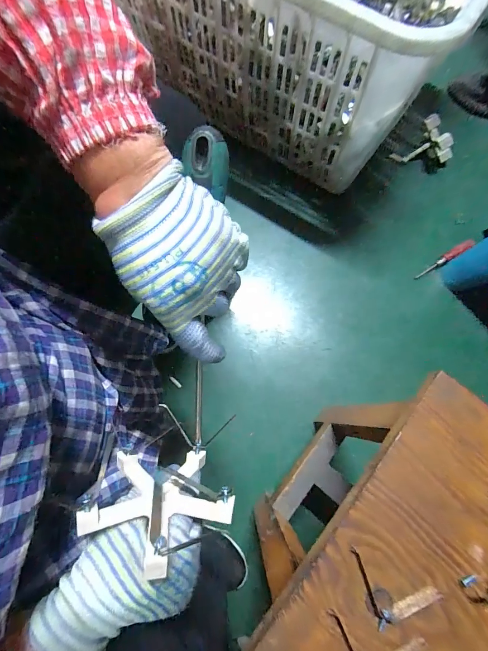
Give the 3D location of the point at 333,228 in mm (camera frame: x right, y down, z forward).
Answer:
(226, -245, 792)

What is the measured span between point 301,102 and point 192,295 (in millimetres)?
620

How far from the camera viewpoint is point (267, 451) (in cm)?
64.5

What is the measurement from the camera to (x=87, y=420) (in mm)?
318

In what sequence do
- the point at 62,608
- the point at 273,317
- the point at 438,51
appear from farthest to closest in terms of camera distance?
the point at 273,317 → the point at 438,51 → the point at 62,608

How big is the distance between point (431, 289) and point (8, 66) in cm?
83.9

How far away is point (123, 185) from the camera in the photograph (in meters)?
0.203

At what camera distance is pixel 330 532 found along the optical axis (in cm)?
26.5

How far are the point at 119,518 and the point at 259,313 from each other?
0.550 metres

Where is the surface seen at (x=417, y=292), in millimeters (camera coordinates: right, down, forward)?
(428, -81, 773)

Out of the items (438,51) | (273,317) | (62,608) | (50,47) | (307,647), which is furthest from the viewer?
(273,317)

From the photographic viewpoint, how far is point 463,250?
0.763 meters

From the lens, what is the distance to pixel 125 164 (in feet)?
0.641

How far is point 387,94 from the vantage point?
55.0 cm

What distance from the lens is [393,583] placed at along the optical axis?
25.1 cm

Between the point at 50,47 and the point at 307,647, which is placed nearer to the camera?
the point at 50,47

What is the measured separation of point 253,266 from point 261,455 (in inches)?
16.80

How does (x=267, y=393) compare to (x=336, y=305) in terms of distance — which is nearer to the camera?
(x=267, y=393)

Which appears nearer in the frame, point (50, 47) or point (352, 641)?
point (50, 47)

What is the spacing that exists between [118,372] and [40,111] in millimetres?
297

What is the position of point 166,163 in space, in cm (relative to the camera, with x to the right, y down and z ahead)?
(-5.1, -10.7, 20.7)

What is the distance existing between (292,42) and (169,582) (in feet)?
2.536

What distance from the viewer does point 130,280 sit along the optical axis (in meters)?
0.215
